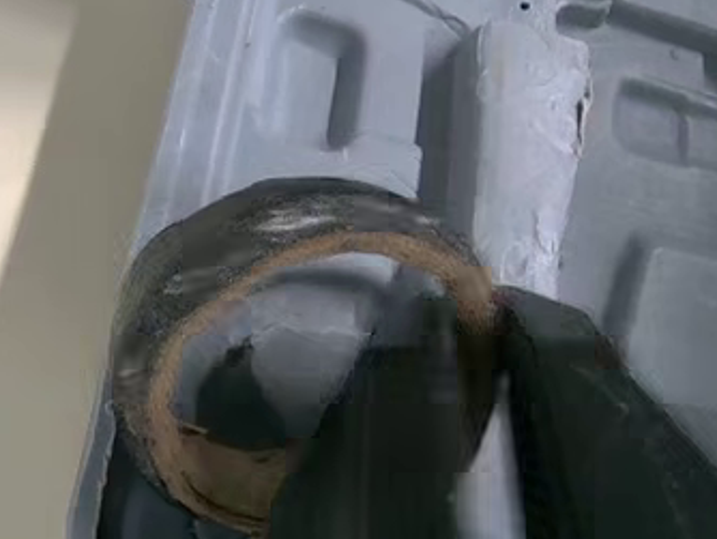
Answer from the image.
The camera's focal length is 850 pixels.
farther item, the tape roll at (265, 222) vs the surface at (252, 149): The surface at (252, 149)
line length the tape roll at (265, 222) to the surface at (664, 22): 105 mm
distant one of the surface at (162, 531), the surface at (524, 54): The surface at (524, 54)
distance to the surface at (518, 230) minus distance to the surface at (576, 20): -30 mm
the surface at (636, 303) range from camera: 133 mm
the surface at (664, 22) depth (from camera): 152 mm
